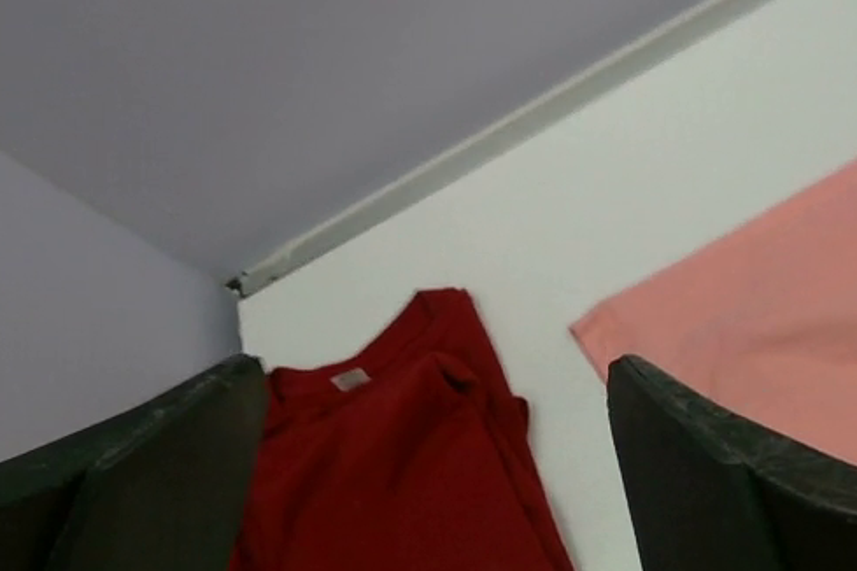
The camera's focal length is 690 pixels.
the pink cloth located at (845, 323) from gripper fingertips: 342 millimetres.
